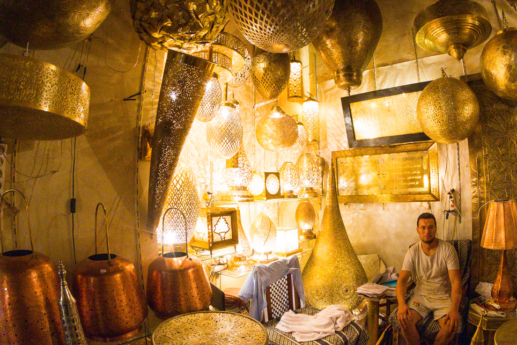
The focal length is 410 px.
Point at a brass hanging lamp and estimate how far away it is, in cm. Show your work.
Position in the image: (174, 124)
Edge pixels: (149, 229), (191, 56)
Size in pixels = sqrt((191 - 149)^2 + (229 - 56)^2) = 178 px
True size ≈ 92.2 cm
Depth = focal length * true size / size in pixels = 410 * 92.2 / 178 = 212.4 cm
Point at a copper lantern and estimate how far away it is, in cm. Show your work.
Position in the image: (108, 294)
Edge pixels: (96, 205), (117, 339)
Size in pixels = sqrt((117 - 96)^2 + (339 - 205)^2) = 136 px
True size ≈ 60.4 cm
Depth = focal length * true size / size in pixels = 410 * 60.4 / 136 = 182.1 cm
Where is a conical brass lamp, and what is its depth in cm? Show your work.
Position in the image: (332, 259)
Edge pixels: (332, 165), (332, 302)
Size in pixels = 302 - 165 = 137 px
True size ≈ 139.6 cm
Depth = focal length * true size / size in pixels = 410 * 139.6 / 137 = 417.8 cm
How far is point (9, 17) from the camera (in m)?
1.37
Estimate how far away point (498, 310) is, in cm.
337.4
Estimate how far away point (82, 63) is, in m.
2.26
